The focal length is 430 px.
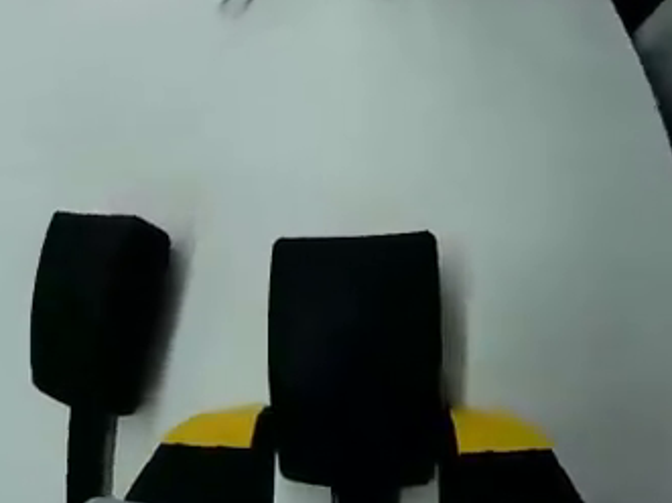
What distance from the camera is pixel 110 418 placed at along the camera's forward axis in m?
0.14

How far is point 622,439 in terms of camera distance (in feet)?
0.37

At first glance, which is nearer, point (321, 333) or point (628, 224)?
point (321, 333)

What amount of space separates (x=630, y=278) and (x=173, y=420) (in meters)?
0.17

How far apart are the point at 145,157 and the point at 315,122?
0.277 ft

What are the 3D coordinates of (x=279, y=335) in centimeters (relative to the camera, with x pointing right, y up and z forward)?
(-1.5, -2.2, 11.0)

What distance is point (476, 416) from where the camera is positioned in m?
0.10

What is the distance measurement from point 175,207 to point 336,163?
0.07m

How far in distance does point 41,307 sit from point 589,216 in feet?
0.69

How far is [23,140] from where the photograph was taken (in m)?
0.22

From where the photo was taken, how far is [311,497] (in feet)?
0.42

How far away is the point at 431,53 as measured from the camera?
0.18 metres

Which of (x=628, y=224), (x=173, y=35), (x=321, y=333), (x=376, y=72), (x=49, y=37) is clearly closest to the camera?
(x=321, y=333)

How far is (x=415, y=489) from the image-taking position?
0.12m

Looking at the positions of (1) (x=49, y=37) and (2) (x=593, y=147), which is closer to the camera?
(2) (x=593, y=147)

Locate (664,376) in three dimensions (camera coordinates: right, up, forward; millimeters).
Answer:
(115, -49, 116)

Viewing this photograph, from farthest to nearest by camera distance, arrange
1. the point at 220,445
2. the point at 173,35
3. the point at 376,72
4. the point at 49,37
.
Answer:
the point at 49,37, the point at 173,35, the point at 376,72, the point at 220,445

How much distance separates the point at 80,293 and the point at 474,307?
0.451 ft

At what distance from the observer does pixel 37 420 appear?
0.497 feet

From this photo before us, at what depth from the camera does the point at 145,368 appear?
0.15 m

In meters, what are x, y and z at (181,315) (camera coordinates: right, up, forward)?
(-0.059, -0.025, 0.157)

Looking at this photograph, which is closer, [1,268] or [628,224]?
[628,224]

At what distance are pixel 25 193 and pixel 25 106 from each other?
8.3cm
